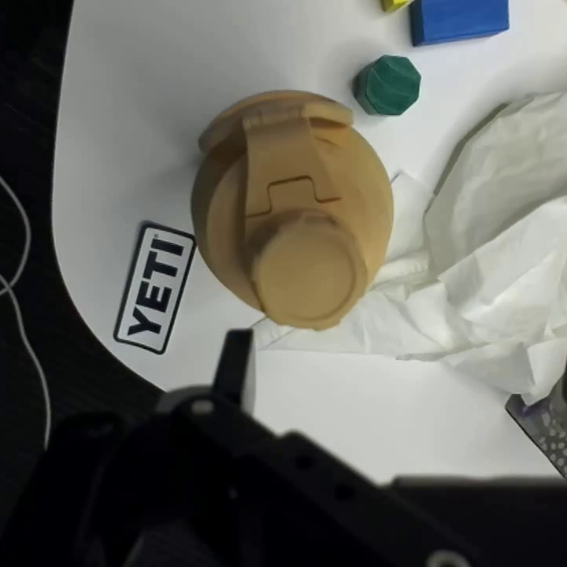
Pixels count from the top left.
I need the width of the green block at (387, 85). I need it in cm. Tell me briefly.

4.6 cm

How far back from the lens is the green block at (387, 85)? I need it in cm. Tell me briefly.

40.6 cm or so.

